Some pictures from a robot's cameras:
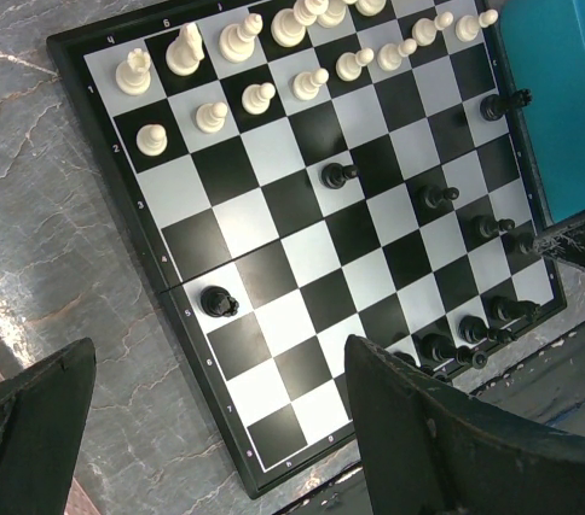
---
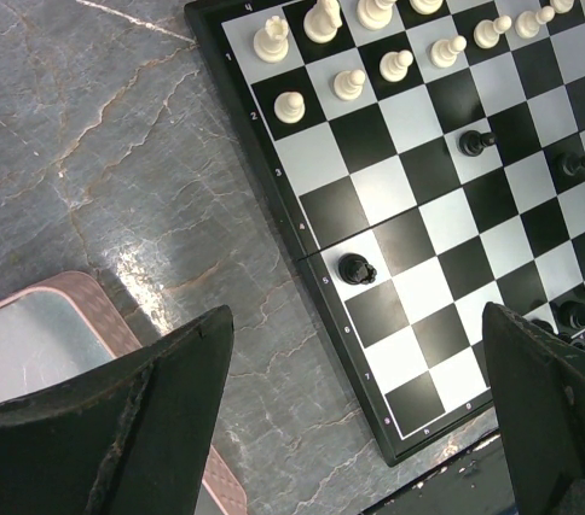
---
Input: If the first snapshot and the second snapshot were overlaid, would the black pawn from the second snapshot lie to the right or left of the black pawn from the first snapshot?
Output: right
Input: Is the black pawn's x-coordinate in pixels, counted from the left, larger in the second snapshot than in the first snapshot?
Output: yes
